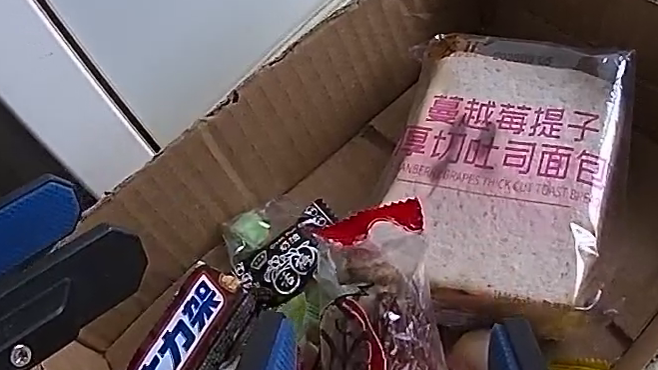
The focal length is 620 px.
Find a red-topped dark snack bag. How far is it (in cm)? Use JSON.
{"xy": [379, 350], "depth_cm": 16.3}
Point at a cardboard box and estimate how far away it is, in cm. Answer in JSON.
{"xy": [313, 125], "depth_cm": 26.6}
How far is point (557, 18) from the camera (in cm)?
25.9
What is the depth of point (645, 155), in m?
0.246
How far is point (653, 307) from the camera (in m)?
0.210
